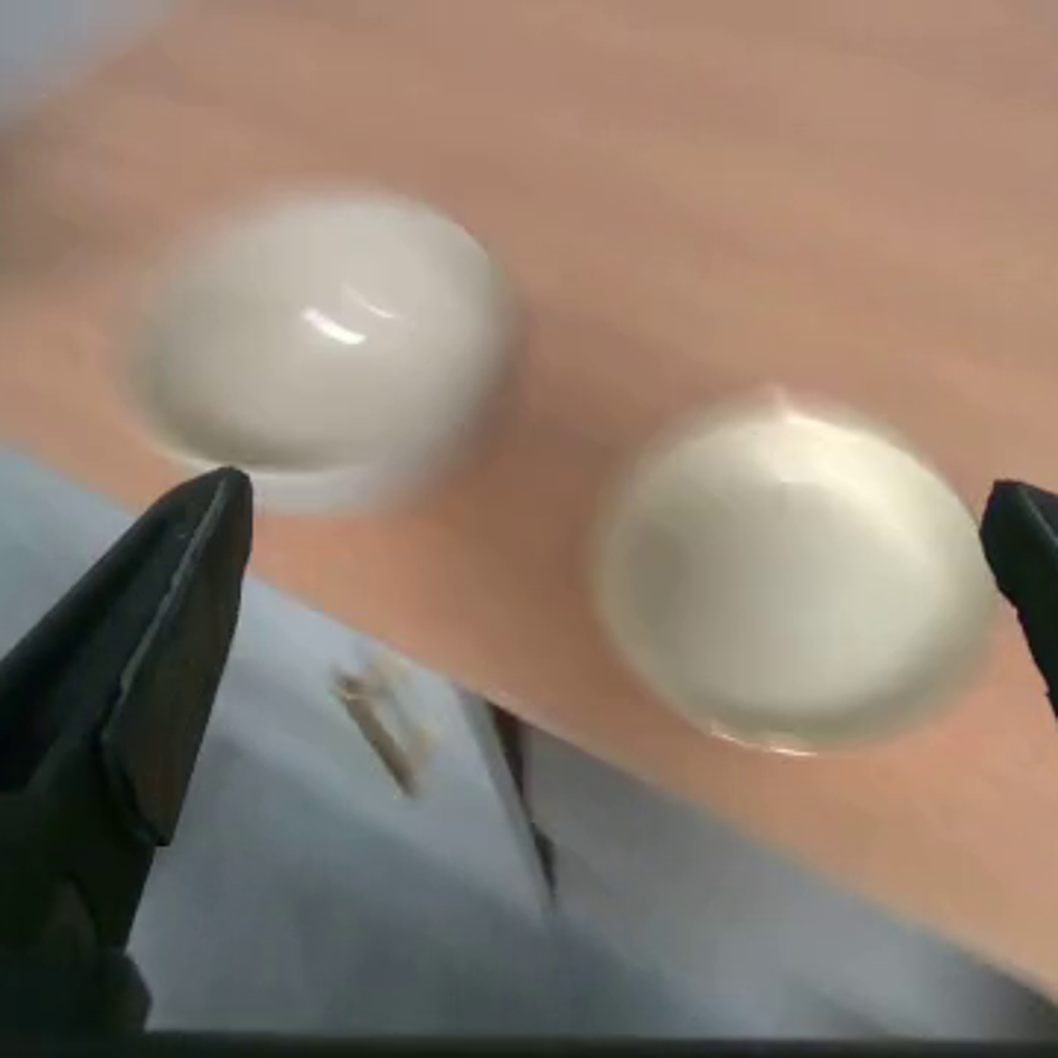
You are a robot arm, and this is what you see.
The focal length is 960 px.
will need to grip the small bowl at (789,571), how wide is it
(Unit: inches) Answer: Roughly 5.8 inches.
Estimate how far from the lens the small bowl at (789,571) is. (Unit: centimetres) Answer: It's about 37.9 centimetres away.
